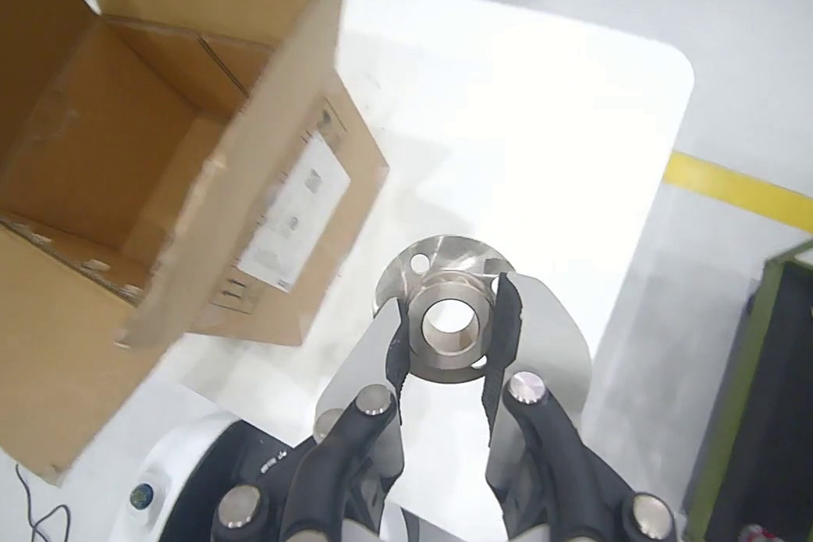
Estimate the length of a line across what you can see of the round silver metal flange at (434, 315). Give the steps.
Physical size ≈ 5.1 cm
Endpoints: (417, 375), (457, 236)
Apparent size = √((457 − 417)² + (375 − 236)²) = 145 px
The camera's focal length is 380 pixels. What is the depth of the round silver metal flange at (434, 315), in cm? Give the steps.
Distance from the camera = focal length × physical size ÷ apparent size = 380 × 5.1 ÷ 145 = 13.4 cm
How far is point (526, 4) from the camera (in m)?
1.266
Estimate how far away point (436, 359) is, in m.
0.128
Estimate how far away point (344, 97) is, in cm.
31.2
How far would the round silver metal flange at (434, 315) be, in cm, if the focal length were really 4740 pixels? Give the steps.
Distance from the camera = focal length × physical size ÷ apparent size = 4740 × 5.1 ÷ 145 = 166.7 cm
